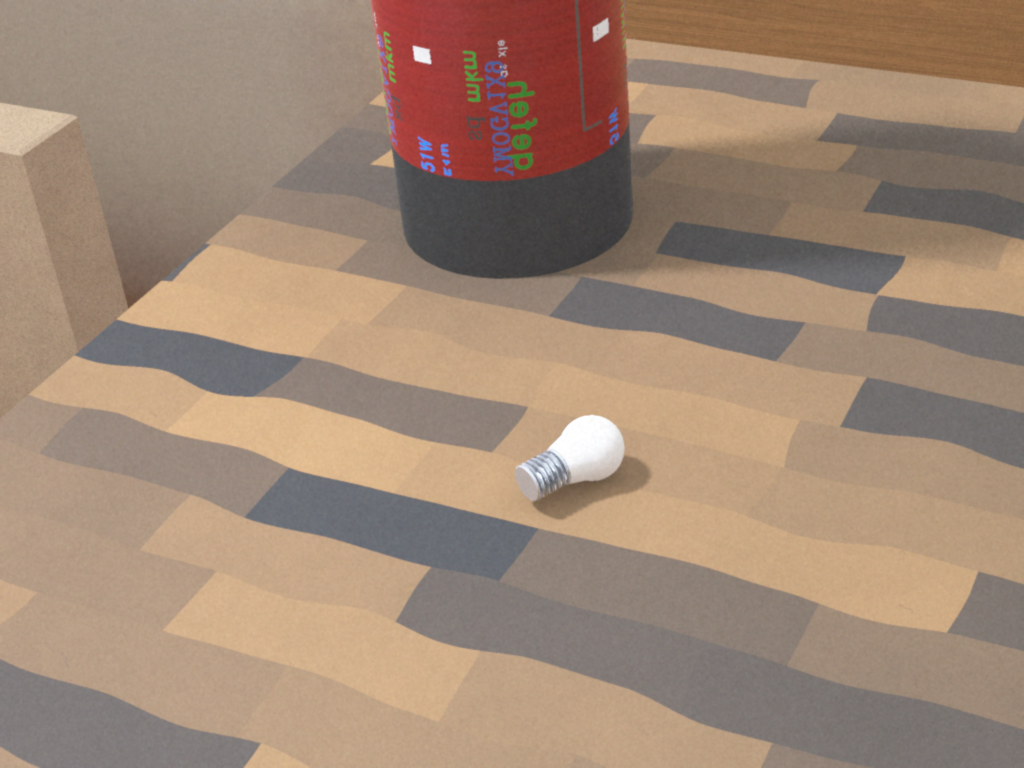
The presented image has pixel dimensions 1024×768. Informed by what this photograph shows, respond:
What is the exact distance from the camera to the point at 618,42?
560 mm

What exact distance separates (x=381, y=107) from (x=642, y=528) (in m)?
0.304

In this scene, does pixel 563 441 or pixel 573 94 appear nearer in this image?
pixel 563 441

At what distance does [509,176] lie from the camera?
560 mm

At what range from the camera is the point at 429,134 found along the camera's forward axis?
1.837 ft

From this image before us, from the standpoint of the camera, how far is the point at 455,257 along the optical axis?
0.586 meters

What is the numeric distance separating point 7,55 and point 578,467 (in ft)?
5.660

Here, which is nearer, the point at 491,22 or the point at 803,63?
the point at 491,22

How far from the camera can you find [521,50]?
0.533 meters

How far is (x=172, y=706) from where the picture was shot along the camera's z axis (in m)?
0.426

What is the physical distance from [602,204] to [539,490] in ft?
0.490

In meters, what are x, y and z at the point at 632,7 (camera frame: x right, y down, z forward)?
(0.223, -0.698, 3.010)

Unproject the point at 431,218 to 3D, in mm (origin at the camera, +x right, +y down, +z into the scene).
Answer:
(-29, -59, 582)

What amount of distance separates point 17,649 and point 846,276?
301 millimetres

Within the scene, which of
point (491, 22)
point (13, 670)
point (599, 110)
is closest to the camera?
point (13, 670)

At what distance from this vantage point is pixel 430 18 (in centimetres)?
53.2

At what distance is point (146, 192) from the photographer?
2.041m
